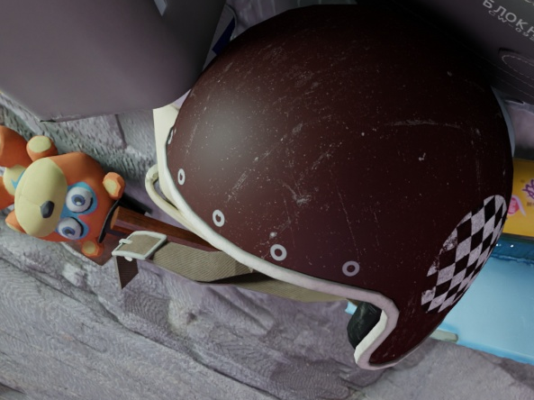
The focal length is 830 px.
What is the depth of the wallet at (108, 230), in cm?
96.1
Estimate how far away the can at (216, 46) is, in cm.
64.9
